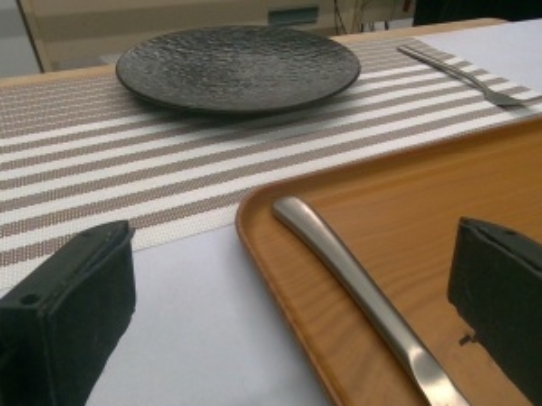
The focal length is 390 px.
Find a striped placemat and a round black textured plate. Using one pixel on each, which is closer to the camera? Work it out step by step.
Striped placemat: at (89, 157), depth ≈ 25.7 cm
Round black textured plate: at (233, 69), depth ≈ 35.6 cm
Compare the depths: 25.7 < 35.6
Closer: striped placemat
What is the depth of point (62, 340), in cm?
6.5
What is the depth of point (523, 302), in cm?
7.3
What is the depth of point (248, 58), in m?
0.38
